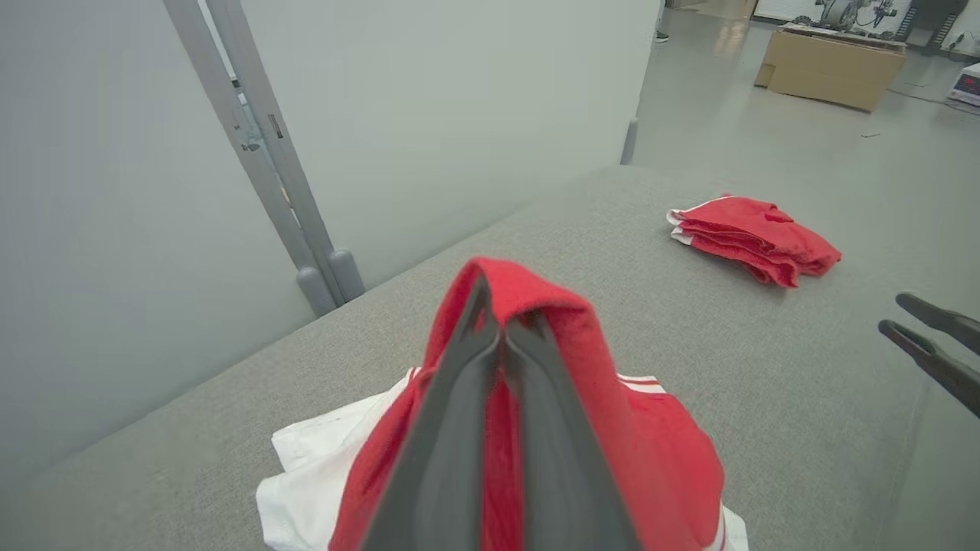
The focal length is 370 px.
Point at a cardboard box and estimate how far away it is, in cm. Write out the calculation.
Pixel: (831, 64)
Edge pixels: (823, 101), (836, 40)
Size in pixels = √((836 - 823)² + (101 - 40)²) = 62 px
Real size ≈ 29.1 cm
Depth = focal length · real size / size in pixels = 370 · 29.1 / 62 = 173.7 cm
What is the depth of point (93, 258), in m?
0.464
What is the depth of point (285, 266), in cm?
65.6
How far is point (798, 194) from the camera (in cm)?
137.7
